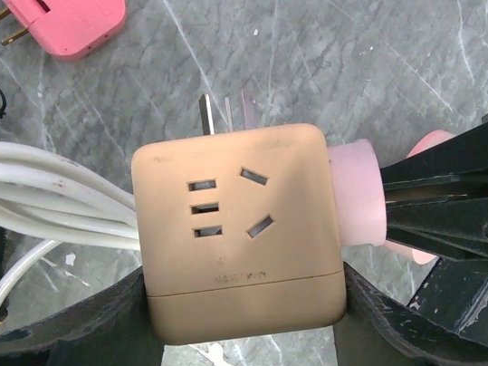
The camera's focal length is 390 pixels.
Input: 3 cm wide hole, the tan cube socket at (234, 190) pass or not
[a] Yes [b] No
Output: [b] No
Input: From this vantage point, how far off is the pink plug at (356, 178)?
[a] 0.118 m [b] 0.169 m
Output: [a] 0.118 m
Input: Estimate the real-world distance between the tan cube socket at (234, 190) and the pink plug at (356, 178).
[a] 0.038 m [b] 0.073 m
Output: [a] 0.038 m
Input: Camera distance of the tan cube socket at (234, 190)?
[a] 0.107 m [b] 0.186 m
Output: [a] 0.107 m
